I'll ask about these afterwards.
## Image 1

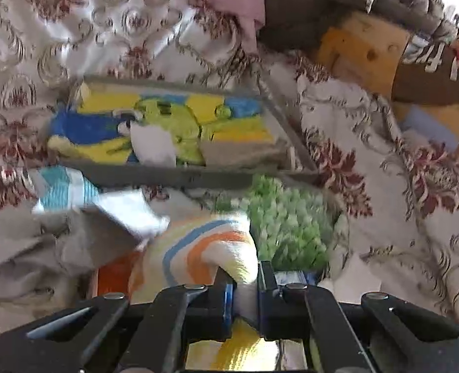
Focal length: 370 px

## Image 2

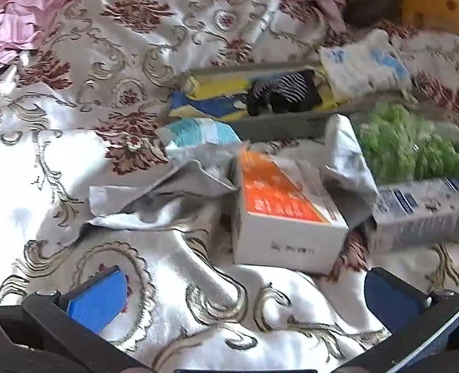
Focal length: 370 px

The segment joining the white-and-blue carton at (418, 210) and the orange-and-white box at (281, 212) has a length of 135 millimeters.
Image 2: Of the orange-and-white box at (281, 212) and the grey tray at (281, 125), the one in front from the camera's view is the orange-and-white box.
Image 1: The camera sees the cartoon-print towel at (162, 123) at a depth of 591 millimeters.
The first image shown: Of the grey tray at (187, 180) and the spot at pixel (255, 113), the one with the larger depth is the spot at pixel (255, 113).
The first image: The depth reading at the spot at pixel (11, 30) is 535 millimeters.
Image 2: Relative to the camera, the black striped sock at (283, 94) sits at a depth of 467 millimeters.
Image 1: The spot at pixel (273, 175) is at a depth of 462 millimeters.
